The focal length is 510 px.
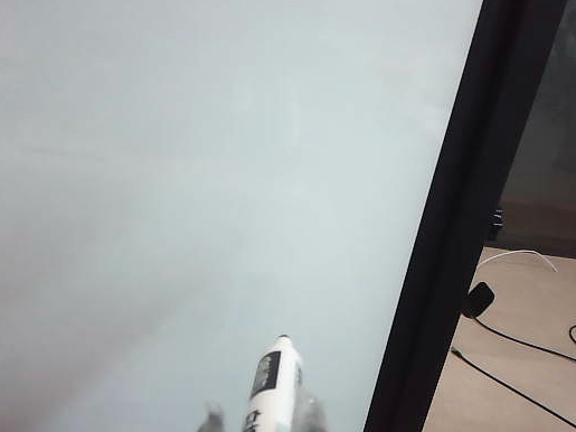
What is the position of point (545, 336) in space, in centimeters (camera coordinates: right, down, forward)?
(97.0, 45.4, 188.4)

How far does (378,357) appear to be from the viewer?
1.115 feet

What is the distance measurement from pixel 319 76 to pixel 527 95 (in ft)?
0.349

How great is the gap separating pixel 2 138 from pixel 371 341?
9.94 inches

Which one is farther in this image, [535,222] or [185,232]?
[535,222]

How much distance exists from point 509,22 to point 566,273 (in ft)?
8.483

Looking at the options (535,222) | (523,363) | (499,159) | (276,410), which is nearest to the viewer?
(276,410)

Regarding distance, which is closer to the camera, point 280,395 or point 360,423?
point 280,395

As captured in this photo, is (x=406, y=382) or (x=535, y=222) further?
(x=535, y=222)

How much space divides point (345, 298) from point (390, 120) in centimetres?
11.6

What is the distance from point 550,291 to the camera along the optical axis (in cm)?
225.4

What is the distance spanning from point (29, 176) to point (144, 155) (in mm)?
68

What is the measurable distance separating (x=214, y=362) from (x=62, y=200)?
0.141 m

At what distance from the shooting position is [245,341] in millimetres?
338

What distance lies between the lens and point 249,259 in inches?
12.37

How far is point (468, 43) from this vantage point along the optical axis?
0.260m

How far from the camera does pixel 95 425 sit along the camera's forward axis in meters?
0.368

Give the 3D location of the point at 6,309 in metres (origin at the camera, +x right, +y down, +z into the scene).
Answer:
(-0.180, 0.060, 0.333)

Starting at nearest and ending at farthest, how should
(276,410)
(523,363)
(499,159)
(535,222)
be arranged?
(276,410), (499,159), (523,363), (535,222)

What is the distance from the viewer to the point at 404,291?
0.318 m

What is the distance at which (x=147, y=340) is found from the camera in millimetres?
340

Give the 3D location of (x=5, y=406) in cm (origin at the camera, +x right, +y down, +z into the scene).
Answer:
(-19.9, 13.4, 36.4)

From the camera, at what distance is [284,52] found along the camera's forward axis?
0.873 ft
